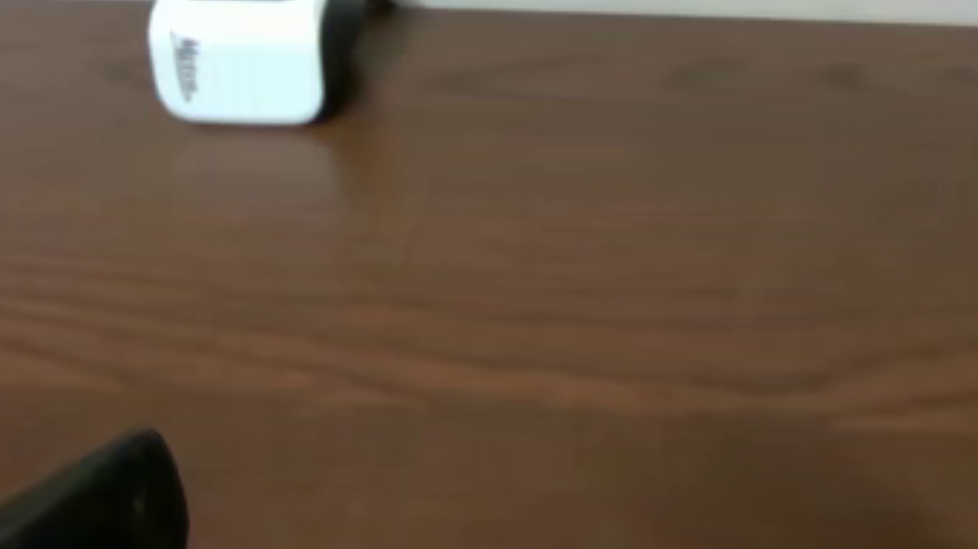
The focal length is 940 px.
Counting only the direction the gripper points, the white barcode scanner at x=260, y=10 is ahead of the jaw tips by 377mm.
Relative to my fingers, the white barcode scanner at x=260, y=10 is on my left.
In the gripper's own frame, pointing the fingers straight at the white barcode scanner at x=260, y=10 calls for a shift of 183mm left and 55mm down.
